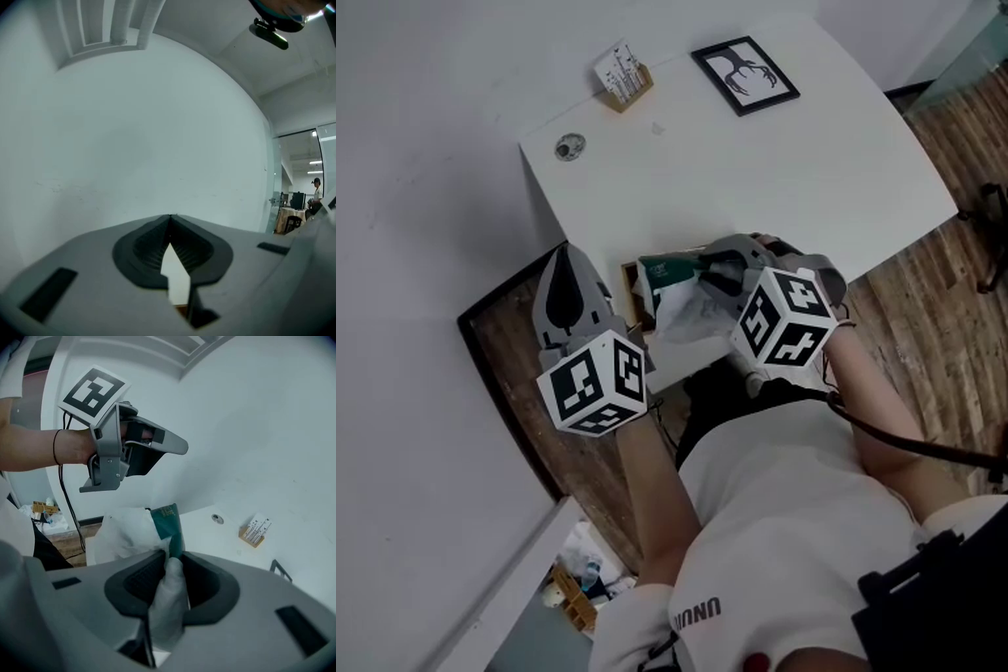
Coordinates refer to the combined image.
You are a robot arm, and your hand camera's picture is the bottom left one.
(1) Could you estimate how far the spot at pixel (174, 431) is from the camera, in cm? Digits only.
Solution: 70.5
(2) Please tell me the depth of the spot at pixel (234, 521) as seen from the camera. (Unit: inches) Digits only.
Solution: 17.5
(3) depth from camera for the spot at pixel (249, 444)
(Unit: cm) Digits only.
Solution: 31.4
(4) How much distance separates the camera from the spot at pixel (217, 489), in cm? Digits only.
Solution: 50.0
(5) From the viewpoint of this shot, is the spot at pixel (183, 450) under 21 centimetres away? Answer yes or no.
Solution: yes
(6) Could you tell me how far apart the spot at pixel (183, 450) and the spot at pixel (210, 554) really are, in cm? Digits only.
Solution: 31.3
